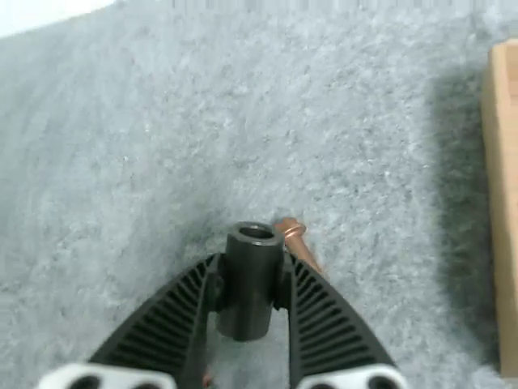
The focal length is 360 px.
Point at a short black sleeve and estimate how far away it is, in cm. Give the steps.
Location: (247, 304)
Edges: (242, 340), (259, 222)
Size in the image = sqrt((259 - 242)^2 + (340 - 222)^2) = 119 px
Real size ≈ 3.7 cm
Distance = focal length * real size / size in the image = 360 * 3.7 / 119 = 11.2 cm
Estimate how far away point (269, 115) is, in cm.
25.6
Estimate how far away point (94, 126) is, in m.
0.310
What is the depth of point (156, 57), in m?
0.324
